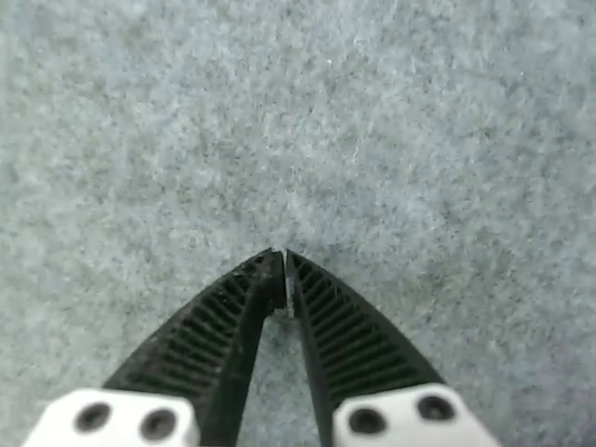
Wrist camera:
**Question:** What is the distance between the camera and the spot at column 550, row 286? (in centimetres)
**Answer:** The camera is 14.4cm from the spot at column 550, row 286.

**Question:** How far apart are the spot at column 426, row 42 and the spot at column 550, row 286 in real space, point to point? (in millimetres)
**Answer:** Looks like 91mm.

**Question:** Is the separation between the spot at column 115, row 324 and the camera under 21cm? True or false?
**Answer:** true

